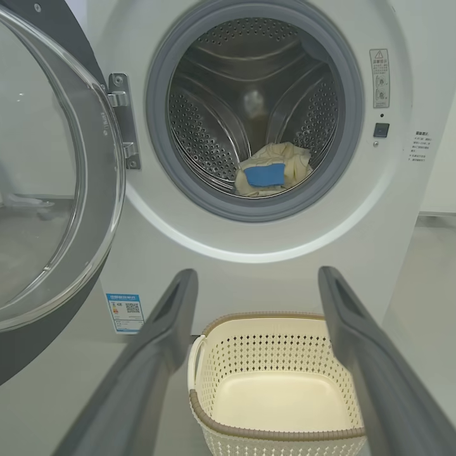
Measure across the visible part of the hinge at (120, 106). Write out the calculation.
Actual size: about 13.6 cm
Edges: (115, 73), (130, 169)
Size in pixels = sqrt((130 - 115)^2 + (169 - 73)^2) = 97 px
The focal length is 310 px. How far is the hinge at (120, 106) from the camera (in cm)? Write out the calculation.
Distance from the camera = focal length * actual size / size in pixels = 310 * 13.6 / 97 = 43.5 cm
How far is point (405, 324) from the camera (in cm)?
76.4
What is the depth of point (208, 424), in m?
0.37
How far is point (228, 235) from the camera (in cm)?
55.7
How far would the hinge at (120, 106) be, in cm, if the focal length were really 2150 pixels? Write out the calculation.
Distance from the camera = focal length * actual size / size in pixels = 2150 * 13.6 / 97 = 301.4 cm
